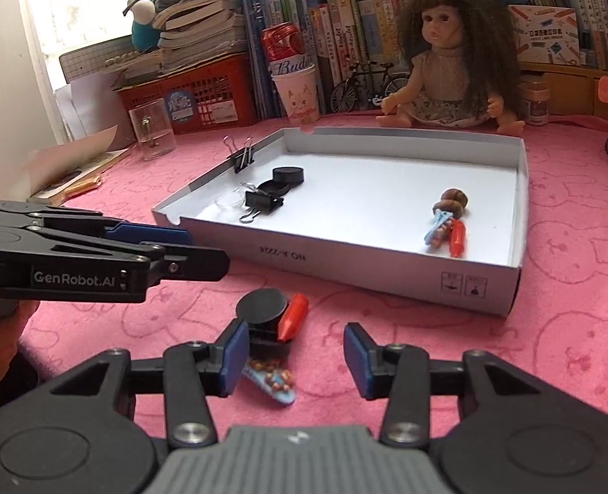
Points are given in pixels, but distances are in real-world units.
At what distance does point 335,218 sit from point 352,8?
0.470m

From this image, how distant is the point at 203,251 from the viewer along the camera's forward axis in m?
0.191

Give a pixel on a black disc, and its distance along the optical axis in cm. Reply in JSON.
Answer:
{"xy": [262, 306], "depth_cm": 20.7}

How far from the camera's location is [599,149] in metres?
0.352

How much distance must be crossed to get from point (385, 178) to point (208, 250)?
0.223 m

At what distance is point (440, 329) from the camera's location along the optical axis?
19.1 centimetres

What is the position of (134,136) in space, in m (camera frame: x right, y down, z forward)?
(-0.438, -0.285, 0.845)

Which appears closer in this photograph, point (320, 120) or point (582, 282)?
point (582, 282)

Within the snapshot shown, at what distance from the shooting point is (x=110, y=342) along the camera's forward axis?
22.8cm

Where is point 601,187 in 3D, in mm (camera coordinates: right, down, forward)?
(303, -59, 277)

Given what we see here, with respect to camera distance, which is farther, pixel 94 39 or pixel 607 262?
pixel 94 39

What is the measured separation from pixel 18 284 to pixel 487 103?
53.6 centimetres

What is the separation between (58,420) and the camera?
0.168 feet

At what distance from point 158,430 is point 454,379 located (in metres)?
0.153

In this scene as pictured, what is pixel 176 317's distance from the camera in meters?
0.239

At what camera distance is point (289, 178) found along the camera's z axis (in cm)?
37.2

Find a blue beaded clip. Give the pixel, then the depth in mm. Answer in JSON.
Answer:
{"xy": [270, 382], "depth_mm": 172}

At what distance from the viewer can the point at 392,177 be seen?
35.8 cm

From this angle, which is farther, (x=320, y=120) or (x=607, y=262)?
(x=320, y=120)
